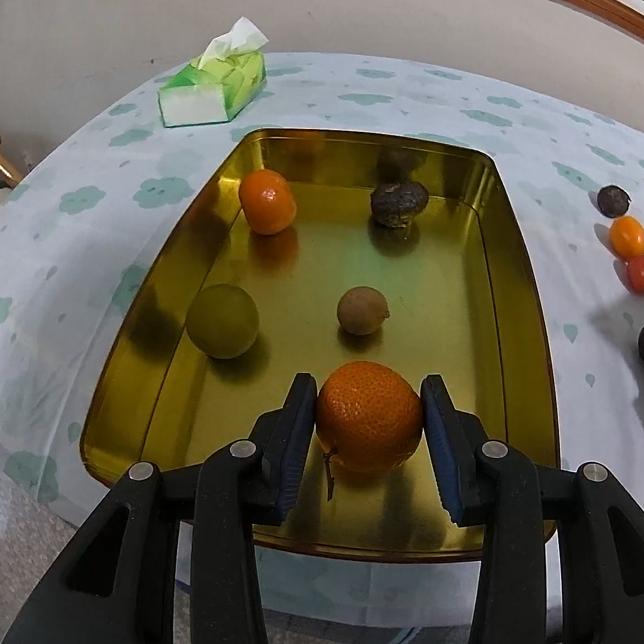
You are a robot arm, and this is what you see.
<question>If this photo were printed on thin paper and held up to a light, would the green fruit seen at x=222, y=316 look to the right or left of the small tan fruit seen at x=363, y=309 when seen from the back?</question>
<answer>right</answer>
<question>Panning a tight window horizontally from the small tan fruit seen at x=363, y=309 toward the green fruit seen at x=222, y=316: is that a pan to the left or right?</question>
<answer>left</answer>
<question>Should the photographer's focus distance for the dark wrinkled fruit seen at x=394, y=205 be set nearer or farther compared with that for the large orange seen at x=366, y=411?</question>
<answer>farther</answer>
